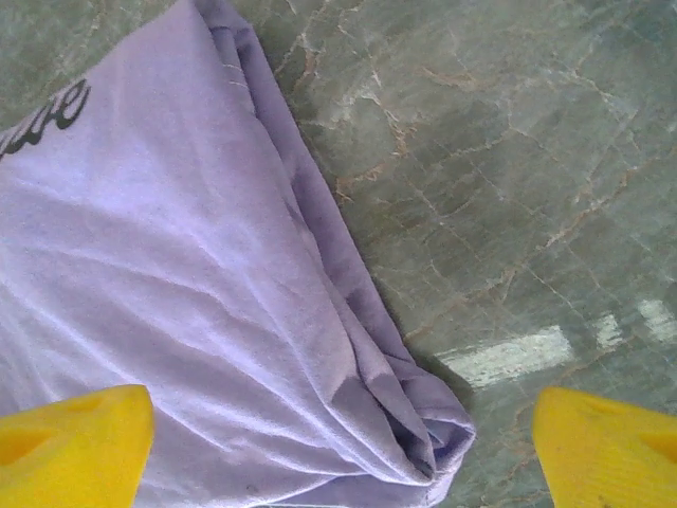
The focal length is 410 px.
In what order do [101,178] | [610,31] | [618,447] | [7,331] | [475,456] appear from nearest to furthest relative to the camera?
[618,447], [610,31], [101,178], [475,456], [7,331]

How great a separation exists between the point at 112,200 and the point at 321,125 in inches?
3.42

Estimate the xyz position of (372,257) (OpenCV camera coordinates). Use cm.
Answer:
(1.3, 0.3, 17.5)

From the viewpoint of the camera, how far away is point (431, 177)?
0.525 feet

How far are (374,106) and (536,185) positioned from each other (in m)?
0.067

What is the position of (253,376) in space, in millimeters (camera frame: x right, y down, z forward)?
(-37, 52, 172)

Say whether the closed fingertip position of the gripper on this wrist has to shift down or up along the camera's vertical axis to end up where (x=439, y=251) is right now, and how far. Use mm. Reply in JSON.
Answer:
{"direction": "up", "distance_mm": 35}

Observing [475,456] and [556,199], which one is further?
[475,456]

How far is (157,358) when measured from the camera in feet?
0.586

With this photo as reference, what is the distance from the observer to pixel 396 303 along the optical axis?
177 mm

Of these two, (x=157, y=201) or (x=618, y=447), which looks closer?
(x=618, y=447)

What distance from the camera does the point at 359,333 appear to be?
0.525ft

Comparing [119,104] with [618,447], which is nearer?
[618,447]

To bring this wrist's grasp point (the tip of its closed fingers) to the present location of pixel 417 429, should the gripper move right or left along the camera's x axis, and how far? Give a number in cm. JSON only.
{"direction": "right", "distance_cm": 2.9}

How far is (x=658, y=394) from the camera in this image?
15.8 centimetres

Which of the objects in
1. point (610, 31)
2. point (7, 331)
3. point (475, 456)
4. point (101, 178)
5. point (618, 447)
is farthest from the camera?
point (7, 331)

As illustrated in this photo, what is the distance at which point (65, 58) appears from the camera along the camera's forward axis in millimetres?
190

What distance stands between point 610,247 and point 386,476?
124mm

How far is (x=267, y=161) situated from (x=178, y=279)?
0.064 m

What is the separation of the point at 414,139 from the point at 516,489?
161 millimetres

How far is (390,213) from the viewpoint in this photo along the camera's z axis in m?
0.168

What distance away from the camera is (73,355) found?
0.192m

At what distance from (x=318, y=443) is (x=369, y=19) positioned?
173 mm

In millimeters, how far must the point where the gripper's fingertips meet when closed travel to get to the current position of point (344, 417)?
62

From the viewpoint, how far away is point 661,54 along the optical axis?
13.1cm

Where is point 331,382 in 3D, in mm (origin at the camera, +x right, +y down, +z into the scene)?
(-4, 48, 150)

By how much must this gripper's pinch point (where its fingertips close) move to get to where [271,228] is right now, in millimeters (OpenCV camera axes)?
(-25, -43, 47)
